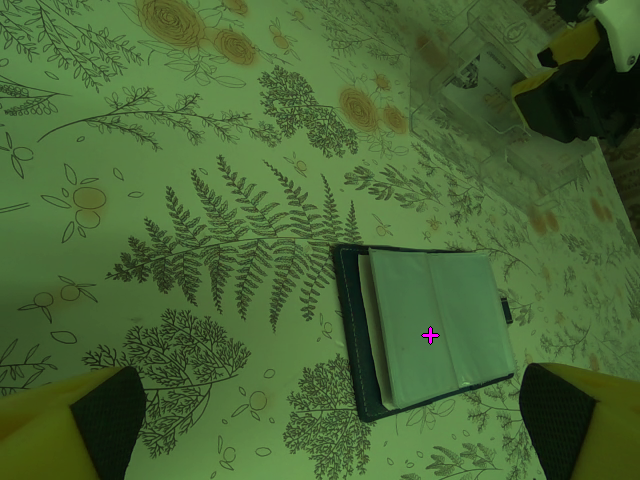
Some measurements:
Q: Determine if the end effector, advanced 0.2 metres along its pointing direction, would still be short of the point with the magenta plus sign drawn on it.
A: No.
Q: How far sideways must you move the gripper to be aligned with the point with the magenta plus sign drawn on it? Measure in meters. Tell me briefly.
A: My estimate is 0.068 metres to the right.
